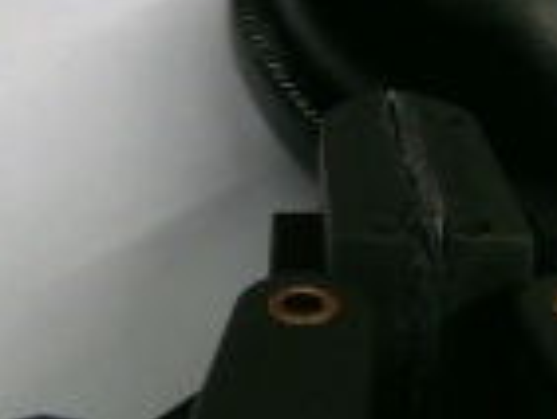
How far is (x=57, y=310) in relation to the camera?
14.7 cm

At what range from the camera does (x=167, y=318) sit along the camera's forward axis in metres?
0.146

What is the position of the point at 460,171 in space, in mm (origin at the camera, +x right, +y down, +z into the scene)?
(18, -4, 86)

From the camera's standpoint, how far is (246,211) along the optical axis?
0.152 metres

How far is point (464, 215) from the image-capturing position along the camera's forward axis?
0.262 ft

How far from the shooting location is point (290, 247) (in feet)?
0.297

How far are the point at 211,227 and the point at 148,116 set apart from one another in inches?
0.98

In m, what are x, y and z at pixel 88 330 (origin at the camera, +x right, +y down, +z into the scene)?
(-0.031, 0.019, 0.146)

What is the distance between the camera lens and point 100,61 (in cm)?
16.3

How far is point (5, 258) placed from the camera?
0.493ft

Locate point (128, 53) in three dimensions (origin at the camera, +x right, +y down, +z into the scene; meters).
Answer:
(-0.029, -0.030, 0.163)

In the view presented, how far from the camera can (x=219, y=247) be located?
0.492 feet

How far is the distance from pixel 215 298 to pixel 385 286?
0.072 m

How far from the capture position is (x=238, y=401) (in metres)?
0.063

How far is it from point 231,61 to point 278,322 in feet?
0.327
